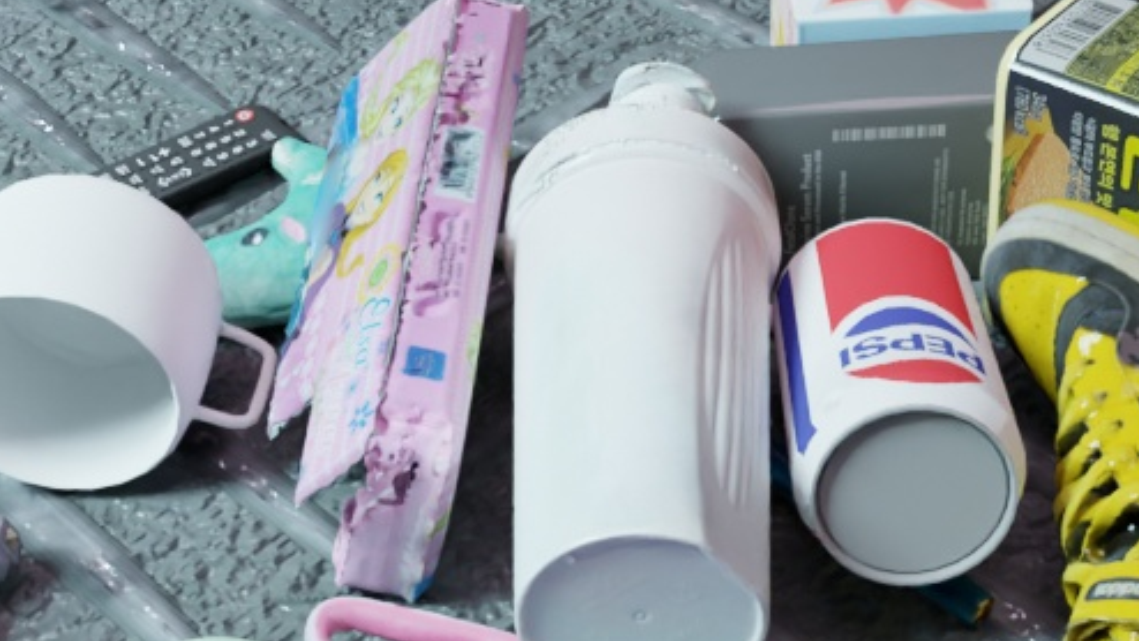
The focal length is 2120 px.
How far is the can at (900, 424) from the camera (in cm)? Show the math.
Endpoints: (831, 227), (944, 582)
Real size ≈ 12.0 cm
Size in the image = √((944 − 831)² + (582 − 227)²) = 373 px
Depth = focal length × real size / size in the image = 2120 × 12.0 / 373 = 68.2 cm
